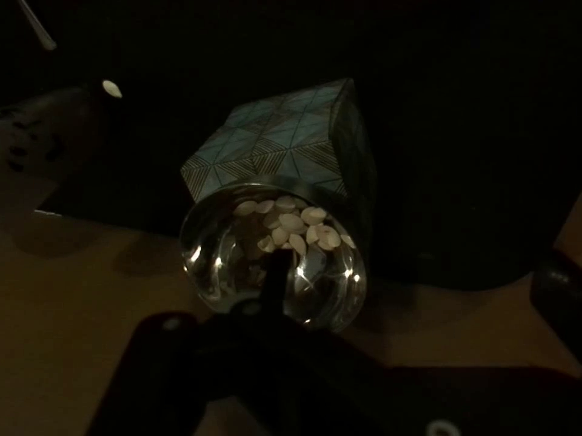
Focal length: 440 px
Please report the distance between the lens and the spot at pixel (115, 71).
I'd estimate 17.0 inches.
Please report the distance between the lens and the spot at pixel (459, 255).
I'd estimate 18.3 inches.
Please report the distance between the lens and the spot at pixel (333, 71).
I'd estimate 15.1 inches.
